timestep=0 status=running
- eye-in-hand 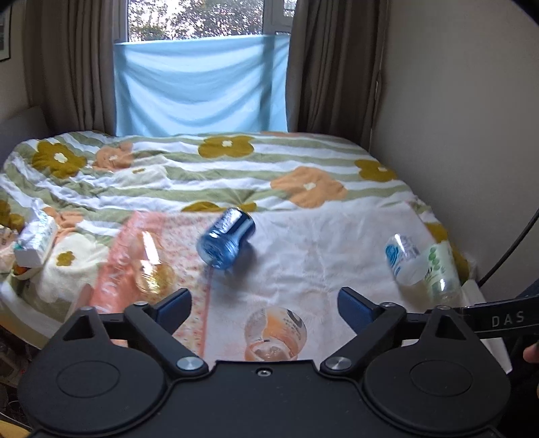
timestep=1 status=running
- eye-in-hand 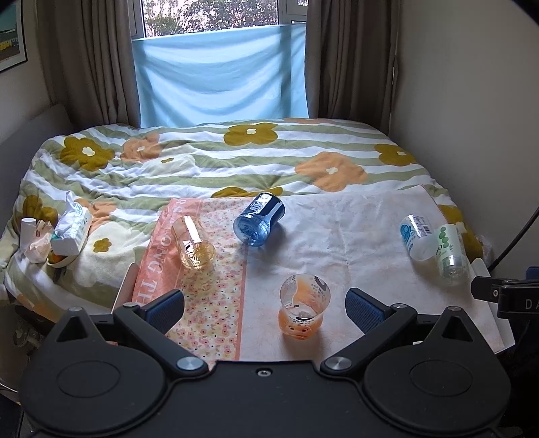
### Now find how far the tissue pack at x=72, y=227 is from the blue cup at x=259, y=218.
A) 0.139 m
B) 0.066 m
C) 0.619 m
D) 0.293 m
C) 0.619 m

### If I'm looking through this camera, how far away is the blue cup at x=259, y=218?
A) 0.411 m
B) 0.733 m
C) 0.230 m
A) 0.411 m

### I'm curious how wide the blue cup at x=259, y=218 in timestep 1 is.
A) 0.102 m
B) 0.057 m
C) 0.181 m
B) 0.057 m

